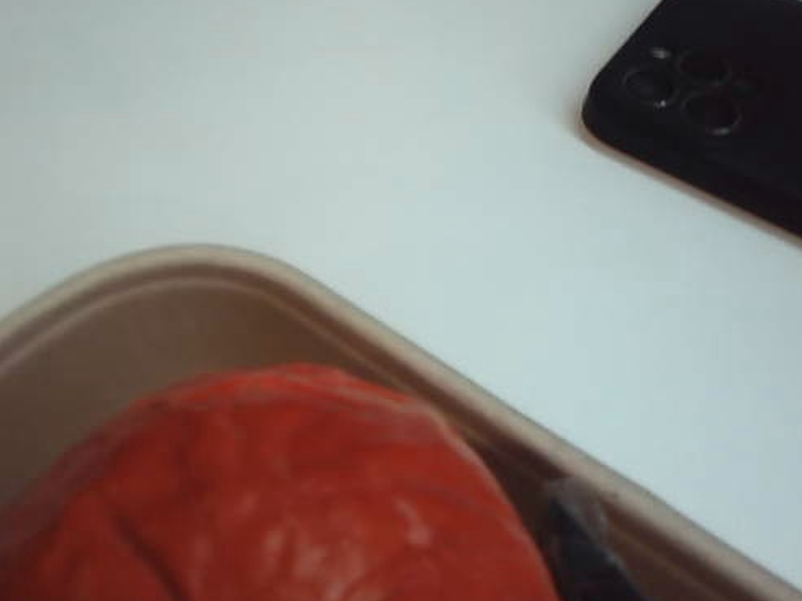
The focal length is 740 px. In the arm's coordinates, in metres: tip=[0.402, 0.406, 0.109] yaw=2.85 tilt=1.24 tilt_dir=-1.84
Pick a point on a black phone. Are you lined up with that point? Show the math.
Black phone: at (734, 90)
Spot straight below the gripper: (278, 516)
Error right in the picture ≈ 0.115 m
Error up in the picture ≈ 0.137 m
Picture right, in the arm's axes = (cos(yaw), sin(yaw)) = (cos(2.85), sin(2.85)) = (-0.958, 0.287)
Picture up, in the arm's axes = (-sin(yaw), cos(yaw)) = (-0.287, -0.958)
Move = error right × picture right + error up × picture up = 0.115 × (-0.958, 0.287) + 0.137 × (-0.287, -0.958) = (-0.149, -0.098) m
Goal = tip + move = (0.402, 0.406) + (-0.149, -0.098) = (0.253, 0.308) m
Length of the move = √((-0.149)² + (-0.098)²) = 0.178 m
Lined up (within 0.02 m)? 0.178 ≥ 0.02, so no
